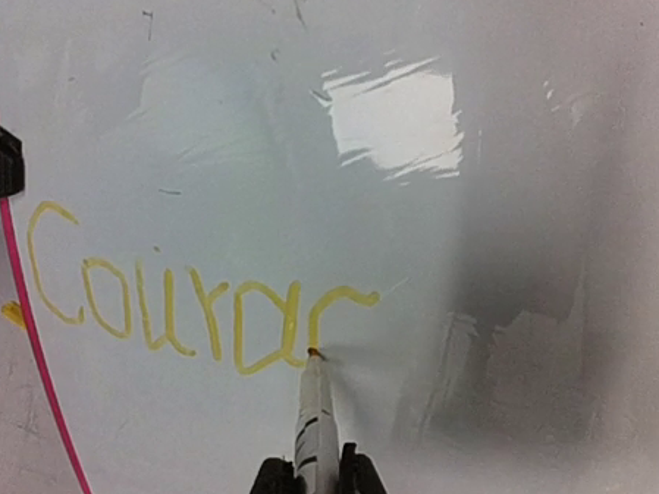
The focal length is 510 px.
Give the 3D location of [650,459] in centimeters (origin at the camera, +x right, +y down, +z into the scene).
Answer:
(10.2, 6.8, 12.9)

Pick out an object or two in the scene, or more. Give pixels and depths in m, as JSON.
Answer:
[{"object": "small rectangular white whiteboard", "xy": [559, 166], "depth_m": 0.108}, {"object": "slim white plastic marker", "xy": [314, 415], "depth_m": 0.111}]

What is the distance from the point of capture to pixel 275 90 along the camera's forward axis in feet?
0.399

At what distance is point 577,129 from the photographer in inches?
4.09

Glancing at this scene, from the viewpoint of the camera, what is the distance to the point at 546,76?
0.102 m

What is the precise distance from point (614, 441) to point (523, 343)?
4.9 centimetres

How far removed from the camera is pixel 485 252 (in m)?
0.122

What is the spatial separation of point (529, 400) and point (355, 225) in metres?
0.071

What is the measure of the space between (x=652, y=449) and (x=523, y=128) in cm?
10.8

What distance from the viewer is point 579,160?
106mm

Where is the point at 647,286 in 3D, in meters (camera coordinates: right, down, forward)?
(0.081, 0.011, 0.112)

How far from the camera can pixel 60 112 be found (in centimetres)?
14.5

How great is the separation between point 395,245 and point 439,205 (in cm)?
1.6

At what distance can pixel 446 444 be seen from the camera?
148mm

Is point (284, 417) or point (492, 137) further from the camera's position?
point (284, 417)

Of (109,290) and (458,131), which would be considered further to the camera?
(109,290)

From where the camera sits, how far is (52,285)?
175mm

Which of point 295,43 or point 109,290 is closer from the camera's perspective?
point 295,43
